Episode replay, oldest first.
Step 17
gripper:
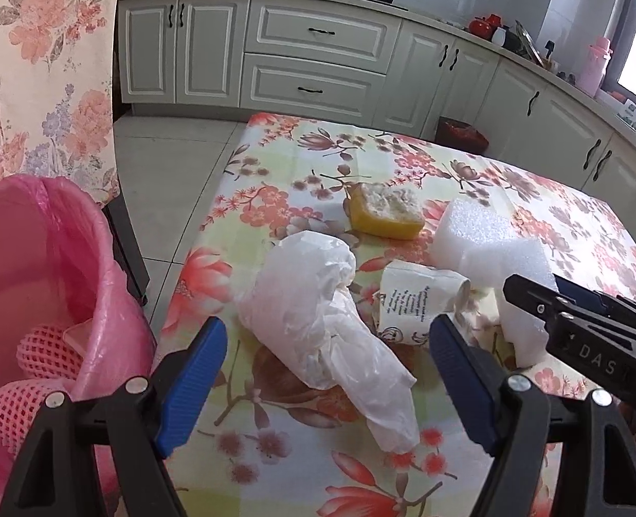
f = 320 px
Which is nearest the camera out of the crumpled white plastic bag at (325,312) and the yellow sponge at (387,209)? The crumpled white plastic bag
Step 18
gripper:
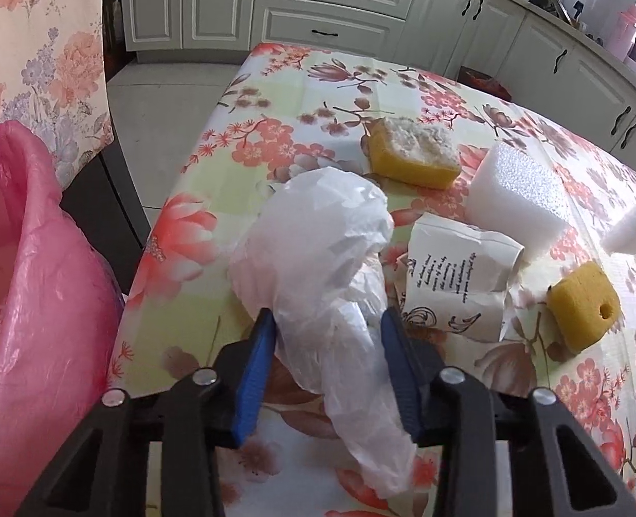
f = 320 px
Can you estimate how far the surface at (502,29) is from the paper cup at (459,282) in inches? 66.7 inches
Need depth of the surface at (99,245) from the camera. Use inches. 21.7 inches
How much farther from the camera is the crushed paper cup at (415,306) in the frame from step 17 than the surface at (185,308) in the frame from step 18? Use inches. 1.6 inches
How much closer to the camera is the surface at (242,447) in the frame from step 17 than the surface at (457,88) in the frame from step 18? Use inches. 7.3 inches
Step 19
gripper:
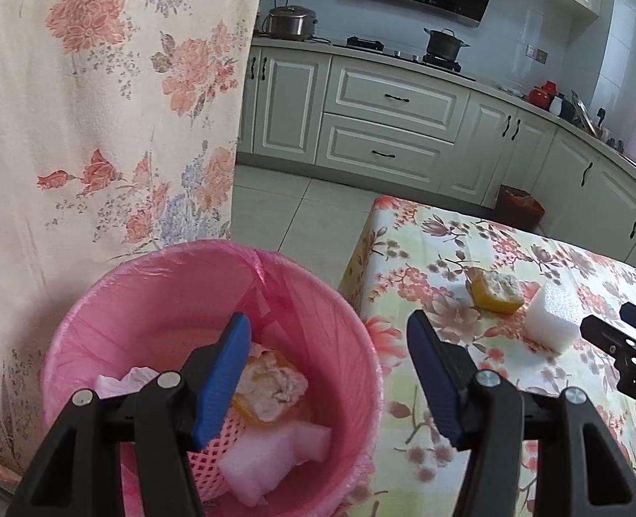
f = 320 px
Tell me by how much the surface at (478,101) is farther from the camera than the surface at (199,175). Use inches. 33.9 inches
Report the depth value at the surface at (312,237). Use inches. 55.4 inches
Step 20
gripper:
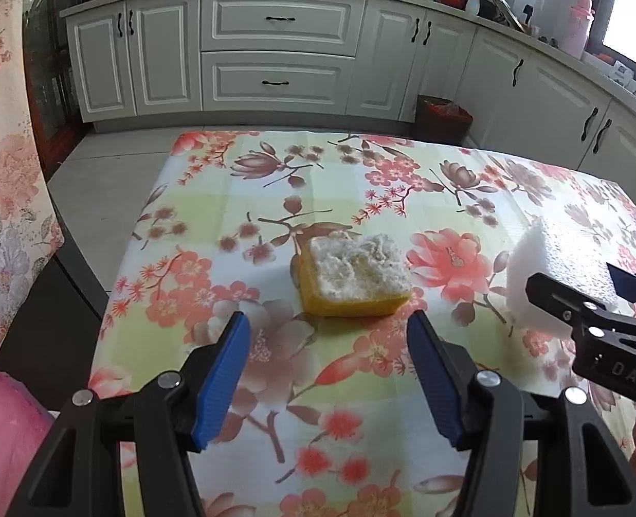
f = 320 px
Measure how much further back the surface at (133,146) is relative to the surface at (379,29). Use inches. 7.2 inches
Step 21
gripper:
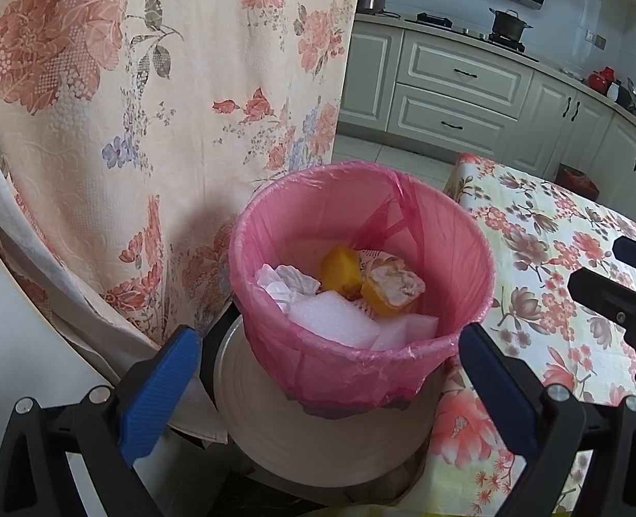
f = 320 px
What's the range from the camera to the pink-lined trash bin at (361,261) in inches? 15.6 inches
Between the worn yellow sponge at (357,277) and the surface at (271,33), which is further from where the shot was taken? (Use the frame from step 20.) The surface at (271,33)
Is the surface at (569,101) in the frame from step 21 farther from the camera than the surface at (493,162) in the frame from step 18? Yes
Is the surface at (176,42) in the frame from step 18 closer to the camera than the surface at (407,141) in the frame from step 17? No
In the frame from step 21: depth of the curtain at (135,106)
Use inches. 7.2 inches
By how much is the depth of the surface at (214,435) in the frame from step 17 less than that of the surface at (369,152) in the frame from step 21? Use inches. 62.1 inches
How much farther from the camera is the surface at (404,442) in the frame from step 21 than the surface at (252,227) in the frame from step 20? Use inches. 3.7 inches
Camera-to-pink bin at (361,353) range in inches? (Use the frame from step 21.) 7.4 inches
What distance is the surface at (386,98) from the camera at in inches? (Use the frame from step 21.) 62.9 inches
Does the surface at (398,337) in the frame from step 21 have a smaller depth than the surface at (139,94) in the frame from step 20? Yes
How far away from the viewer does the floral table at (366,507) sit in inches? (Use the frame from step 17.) 5.6 inches
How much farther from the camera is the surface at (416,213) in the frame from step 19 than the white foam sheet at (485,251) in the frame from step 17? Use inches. 11.3 inches
